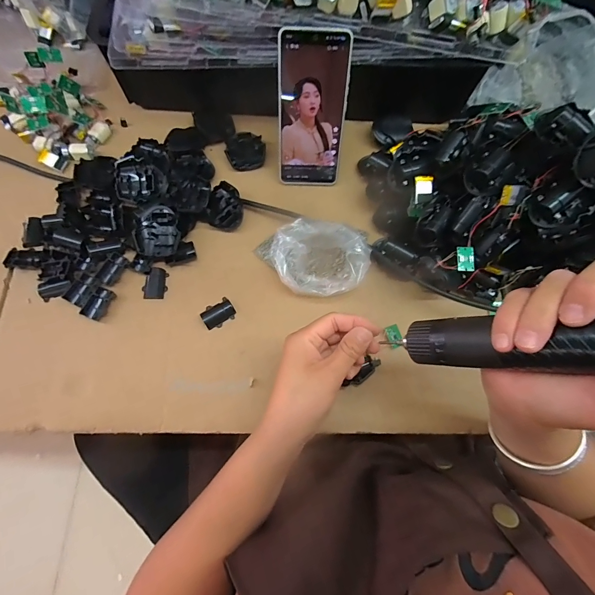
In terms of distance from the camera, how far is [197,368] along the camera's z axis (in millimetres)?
375

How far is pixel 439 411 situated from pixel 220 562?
0.835 feet

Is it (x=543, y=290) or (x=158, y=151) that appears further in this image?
(x=158, y=151)

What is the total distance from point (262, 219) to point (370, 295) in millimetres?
172

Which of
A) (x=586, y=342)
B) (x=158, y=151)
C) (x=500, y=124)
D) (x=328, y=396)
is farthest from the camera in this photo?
(x=158, y=151)

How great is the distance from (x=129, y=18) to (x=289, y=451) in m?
0.461

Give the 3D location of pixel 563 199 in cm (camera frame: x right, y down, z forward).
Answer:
(26.5, -9.8, 33.2)

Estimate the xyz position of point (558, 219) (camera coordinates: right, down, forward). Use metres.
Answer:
(0.273, -0.082, 0.350)

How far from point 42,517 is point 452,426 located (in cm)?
134.9

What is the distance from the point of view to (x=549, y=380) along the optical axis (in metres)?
0.197

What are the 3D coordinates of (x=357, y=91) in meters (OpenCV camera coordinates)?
(0.082, -0.280, 0.455)

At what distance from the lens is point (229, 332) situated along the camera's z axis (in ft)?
1.282

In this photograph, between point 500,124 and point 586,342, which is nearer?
point 586,342

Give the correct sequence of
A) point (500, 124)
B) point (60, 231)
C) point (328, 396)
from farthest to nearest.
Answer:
point (60, 231)
point (500, 124)
point (328, 396)

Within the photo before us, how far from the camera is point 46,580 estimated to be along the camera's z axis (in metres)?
1.044

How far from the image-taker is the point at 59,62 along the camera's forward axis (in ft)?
1.505

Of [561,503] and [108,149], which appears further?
[108,149]

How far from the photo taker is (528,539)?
22.4cm

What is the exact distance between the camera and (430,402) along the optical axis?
1.222 ft

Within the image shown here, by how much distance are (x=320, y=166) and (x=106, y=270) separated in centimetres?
29.7

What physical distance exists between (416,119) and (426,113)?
1.5cm

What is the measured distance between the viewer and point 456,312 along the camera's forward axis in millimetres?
392

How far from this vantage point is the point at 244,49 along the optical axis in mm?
371
